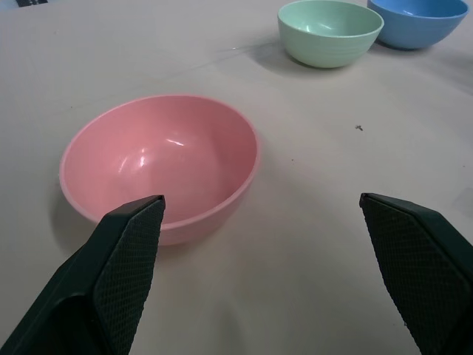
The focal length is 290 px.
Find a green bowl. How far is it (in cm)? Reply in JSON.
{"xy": [349, 26], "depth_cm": 39.6}
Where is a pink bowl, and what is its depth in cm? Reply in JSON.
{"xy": [188, 149], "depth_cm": 26.3}
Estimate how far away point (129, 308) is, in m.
0.071
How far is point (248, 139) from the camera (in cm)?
22.4
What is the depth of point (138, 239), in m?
0.077
